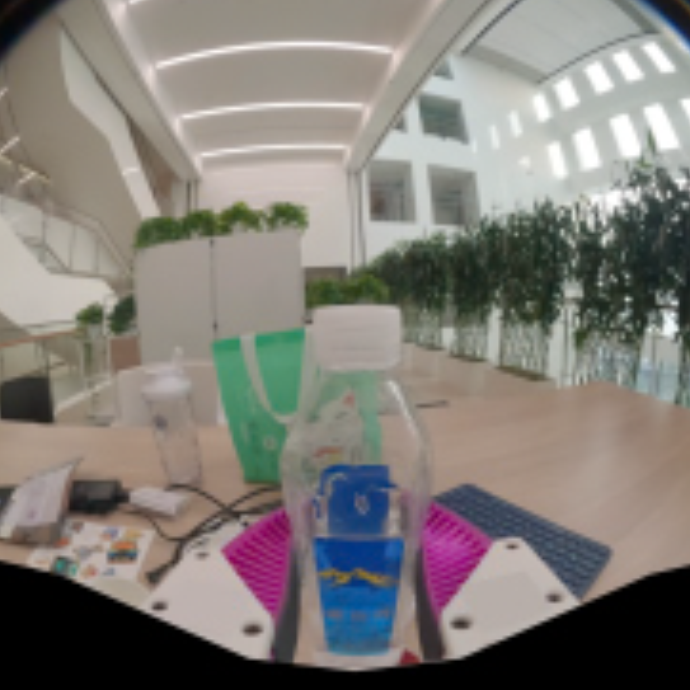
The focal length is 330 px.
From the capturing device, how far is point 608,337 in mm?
1847

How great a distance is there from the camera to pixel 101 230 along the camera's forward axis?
4321mm

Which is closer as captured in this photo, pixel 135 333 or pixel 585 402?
pixel 585 402

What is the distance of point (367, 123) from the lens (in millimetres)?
5857

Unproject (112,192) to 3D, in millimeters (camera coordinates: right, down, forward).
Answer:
(-4198, -2835, 4363)

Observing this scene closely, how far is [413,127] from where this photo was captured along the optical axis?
20.364 ft

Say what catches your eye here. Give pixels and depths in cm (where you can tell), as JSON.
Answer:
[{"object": "dark blue ribbed mat", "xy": [527, 539]}, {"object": "green cup-like container", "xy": [264, 394], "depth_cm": 51.2}, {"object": "clear glass", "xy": [173, 417]}]

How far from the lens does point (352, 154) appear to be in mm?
7272

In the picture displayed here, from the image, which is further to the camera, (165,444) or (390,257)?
(390,257)

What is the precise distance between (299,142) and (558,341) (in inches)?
298.06

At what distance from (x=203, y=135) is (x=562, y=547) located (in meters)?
8.583

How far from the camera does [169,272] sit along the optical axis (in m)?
2.613

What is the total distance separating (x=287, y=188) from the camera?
25.418ft

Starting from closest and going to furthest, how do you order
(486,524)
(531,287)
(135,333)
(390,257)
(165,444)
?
(486,524), (165,444), (531,287), (135,333), (390,257)

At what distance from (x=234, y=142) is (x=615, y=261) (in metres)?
8.152

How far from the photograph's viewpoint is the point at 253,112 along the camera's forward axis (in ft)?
18.464

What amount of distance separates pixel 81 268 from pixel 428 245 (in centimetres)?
523.3

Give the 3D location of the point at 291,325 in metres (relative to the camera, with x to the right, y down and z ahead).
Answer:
(-0.466, -0.170, 2.882)
